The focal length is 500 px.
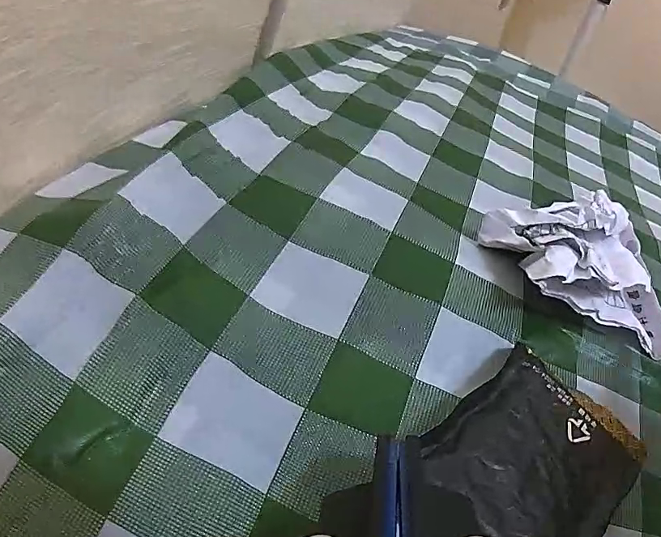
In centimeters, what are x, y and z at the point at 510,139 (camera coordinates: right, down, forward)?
(12.1, -9.1, 32.0)

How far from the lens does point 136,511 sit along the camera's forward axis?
4.14 inches

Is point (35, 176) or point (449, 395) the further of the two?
point (35, 176)

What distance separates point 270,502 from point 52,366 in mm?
70

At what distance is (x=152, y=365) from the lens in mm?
133

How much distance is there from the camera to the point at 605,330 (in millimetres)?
190

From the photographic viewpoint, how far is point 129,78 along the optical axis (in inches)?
8.28

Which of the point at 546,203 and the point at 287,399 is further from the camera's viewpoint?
the point at 546,203

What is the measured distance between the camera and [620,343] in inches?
7.34

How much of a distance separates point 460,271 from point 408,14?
0.44 metres

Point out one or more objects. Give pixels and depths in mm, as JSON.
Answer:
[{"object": "green-and-white checked cloth", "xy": [155, 324], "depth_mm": 140}]

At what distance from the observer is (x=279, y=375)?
0.15 m

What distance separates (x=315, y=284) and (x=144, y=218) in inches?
2.48

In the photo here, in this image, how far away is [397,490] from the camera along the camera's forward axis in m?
0.10

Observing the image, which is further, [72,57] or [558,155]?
[558,155]

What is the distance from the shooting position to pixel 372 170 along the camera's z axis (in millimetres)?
234

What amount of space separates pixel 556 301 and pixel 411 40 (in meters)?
0.34

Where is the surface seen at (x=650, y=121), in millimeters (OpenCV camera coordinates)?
(934, -476, 1235)
